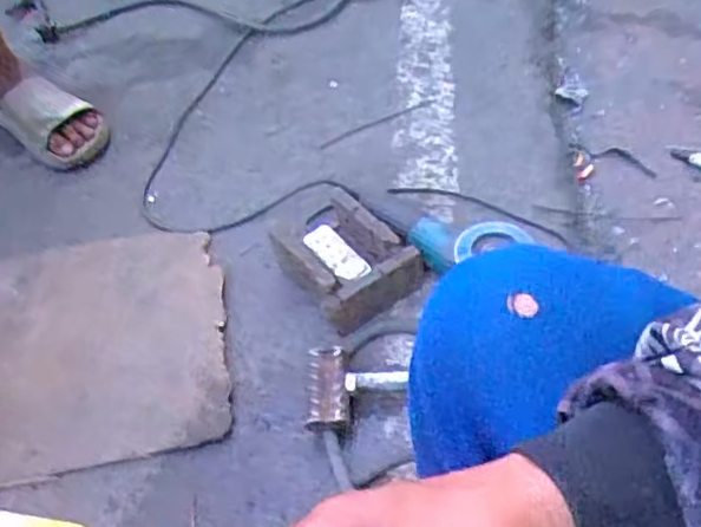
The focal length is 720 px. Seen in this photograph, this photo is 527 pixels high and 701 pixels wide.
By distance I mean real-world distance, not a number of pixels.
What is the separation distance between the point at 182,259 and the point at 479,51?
57.7cm

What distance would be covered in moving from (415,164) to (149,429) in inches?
20.41

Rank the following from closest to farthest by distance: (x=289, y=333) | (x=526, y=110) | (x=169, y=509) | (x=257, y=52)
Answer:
(x=169, y=509) → (x=289, y=333) → (x=526, y=110) → (x=257, y=52)

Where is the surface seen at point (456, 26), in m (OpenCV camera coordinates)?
(0.175, -0.392, 1.186)

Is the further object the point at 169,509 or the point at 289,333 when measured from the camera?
the point at 289,333

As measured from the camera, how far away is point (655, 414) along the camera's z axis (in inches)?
9.96

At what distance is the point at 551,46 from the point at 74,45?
2.626ft

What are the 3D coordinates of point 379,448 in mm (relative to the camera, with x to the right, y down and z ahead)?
(32, 203, 788)

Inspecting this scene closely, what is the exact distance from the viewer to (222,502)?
76.6cm

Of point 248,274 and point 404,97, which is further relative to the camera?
point 404,97

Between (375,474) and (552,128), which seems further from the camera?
(552,128)

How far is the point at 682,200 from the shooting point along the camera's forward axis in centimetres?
104.2

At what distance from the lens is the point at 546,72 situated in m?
1.181

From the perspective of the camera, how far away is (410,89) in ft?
3.728

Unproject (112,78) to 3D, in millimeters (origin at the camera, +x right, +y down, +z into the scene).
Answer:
(-387, -300, 1165)

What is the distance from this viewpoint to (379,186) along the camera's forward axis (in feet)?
3.308

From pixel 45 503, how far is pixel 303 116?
0.645 m

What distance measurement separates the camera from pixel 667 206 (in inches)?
40.89

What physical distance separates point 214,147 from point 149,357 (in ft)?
1.161

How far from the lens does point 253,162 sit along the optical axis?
1.075 meters

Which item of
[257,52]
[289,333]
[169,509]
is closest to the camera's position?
[169,509]

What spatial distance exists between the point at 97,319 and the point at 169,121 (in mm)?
379

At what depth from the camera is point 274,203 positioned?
1023mm
